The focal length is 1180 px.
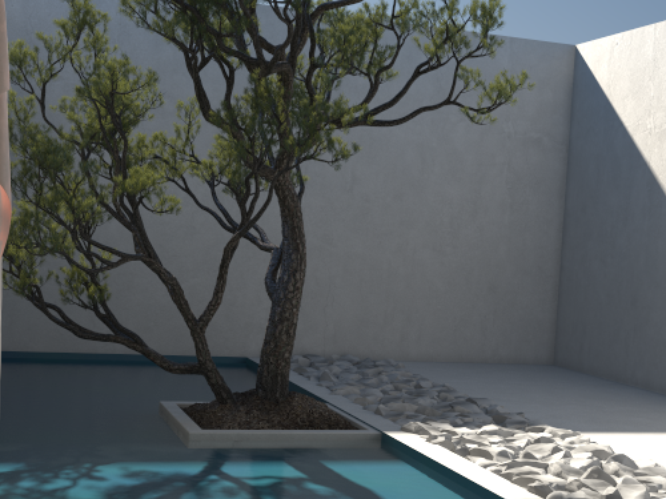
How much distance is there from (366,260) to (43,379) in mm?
2925

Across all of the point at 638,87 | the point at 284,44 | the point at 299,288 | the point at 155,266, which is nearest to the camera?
the point at 284,44

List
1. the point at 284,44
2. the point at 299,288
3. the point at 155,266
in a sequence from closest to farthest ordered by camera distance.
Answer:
the point at 284,44, the point at 155,266, the point at 299,288

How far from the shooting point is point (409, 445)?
227 inches

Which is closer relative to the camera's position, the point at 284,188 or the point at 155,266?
the point at 155,266

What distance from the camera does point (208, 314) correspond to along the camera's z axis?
20.3ft

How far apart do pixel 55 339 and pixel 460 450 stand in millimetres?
4249

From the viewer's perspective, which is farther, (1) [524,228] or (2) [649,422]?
(1) [524,228]

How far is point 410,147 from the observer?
9.65 m

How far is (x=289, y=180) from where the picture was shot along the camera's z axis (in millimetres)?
6395

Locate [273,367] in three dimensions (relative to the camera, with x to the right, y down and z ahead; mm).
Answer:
(-313, 631, 6277)

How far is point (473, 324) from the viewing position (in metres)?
9.85

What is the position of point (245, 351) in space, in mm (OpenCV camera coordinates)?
(-682, 809, 9307)

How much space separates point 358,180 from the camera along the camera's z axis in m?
9.53

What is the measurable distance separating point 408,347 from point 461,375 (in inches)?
36.5

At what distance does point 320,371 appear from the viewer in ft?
27.6

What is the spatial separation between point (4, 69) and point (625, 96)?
7581 millimetres

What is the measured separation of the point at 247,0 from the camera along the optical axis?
5486 millimetres

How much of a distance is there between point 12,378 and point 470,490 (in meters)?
3.81

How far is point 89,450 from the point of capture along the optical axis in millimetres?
5463

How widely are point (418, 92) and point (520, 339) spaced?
2.27m

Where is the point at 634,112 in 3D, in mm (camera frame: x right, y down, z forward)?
(2337, -1063, 9041)

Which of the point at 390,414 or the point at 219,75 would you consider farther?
the point at 219,75
